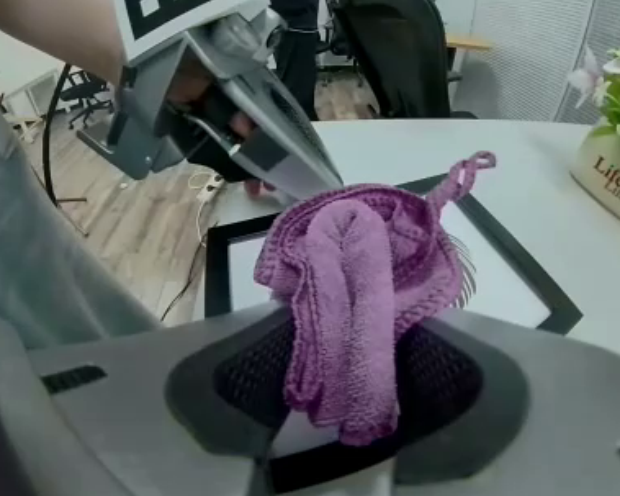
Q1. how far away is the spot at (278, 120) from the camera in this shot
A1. about 126 mm

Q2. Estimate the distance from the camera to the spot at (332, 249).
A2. about 101 mm

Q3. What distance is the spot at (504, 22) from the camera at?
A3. about 888 mm

